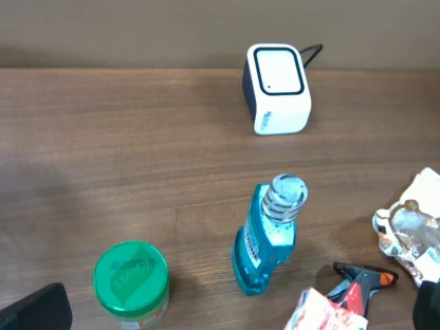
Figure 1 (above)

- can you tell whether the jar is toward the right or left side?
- Left.
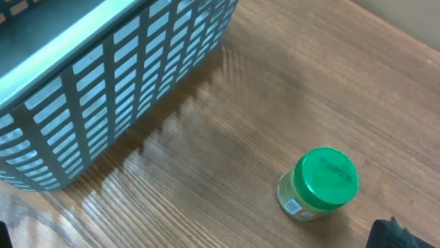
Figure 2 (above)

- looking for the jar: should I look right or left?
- Right.
